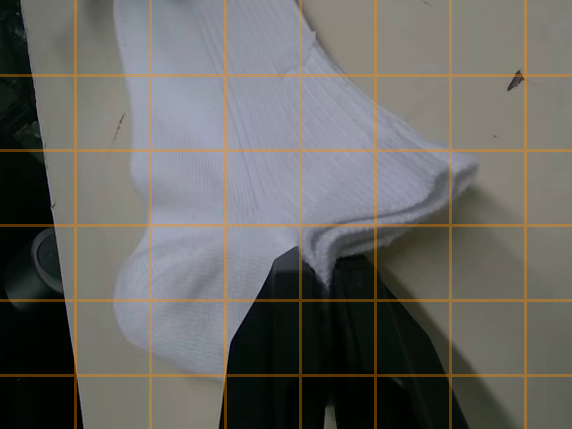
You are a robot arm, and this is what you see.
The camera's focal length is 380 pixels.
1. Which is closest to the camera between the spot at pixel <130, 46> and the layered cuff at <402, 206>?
The layered cuff at <402, 206>
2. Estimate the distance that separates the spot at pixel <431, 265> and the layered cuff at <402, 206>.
~1.7 cm
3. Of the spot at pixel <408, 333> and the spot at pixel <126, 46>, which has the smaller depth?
The spot at pixel <408, 333>
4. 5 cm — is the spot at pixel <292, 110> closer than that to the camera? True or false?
False
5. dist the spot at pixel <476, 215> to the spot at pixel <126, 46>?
~17.2 cm
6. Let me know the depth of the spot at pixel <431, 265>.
~9.0 cm
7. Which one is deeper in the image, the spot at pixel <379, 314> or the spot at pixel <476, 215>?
The spot at pixel <476, 215>
